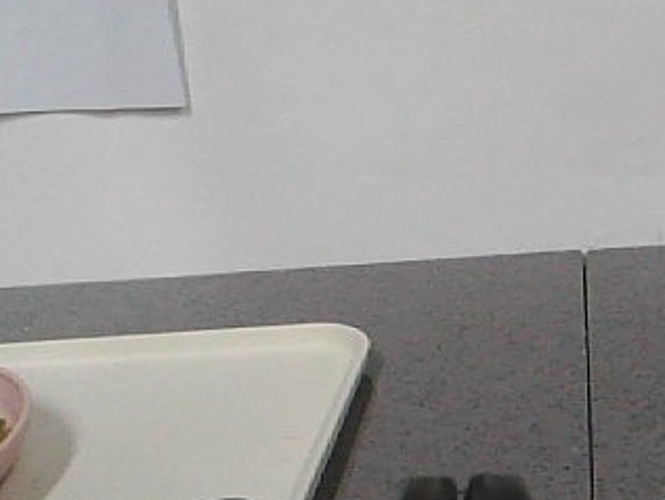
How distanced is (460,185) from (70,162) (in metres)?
0.26

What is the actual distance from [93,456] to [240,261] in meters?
0.27

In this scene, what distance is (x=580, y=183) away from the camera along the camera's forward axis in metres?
0.66

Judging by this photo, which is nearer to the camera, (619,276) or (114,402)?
(114,402)

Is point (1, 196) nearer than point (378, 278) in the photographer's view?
No

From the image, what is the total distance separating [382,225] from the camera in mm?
696

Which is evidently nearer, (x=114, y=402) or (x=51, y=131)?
(x=114, y=402)

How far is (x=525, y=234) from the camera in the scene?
678mm

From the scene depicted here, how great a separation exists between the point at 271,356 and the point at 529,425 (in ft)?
0.53

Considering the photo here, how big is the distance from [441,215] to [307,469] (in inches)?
11.68

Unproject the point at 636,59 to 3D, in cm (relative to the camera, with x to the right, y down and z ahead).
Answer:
(18.7, -11.8, 62.9)

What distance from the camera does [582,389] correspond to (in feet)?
1.54

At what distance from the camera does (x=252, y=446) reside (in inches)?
17.86

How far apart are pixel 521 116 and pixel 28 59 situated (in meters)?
0.32

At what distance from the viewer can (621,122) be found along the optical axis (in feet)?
2.11

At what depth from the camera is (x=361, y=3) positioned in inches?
25.70

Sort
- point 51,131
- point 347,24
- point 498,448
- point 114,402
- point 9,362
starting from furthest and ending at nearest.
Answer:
1. point 51,131
2. point 347,24
3. point 9,362
4. point 114,402
5. point 498,448

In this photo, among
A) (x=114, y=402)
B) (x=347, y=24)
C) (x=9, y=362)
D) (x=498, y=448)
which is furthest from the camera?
(x=347, y=24)

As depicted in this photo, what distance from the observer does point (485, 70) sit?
650 mm

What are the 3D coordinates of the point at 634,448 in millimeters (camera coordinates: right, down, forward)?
(122, 80, 407)

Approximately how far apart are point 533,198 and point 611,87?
0.09m

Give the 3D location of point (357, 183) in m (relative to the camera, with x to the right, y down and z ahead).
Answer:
(0.017, -0.044, 0.690)

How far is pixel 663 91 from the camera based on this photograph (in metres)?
0.63
